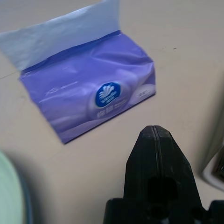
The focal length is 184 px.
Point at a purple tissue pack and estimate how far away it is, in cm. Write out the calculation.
Location: (94, 93)
Edges: (54, 18), (109, 118)
Size in the image = √((109 − 54)² + (118 − 18)²) = 114 px
Real size ≈ 9.9 cm
Distance = focal length × real size ÷ size in the image = 184 × 9.9 ÷ 114 = 16.0 cm
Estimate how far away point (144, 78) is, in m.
0.18
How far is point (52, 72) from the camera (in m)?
0.16
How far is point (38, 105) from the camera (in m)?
0.14
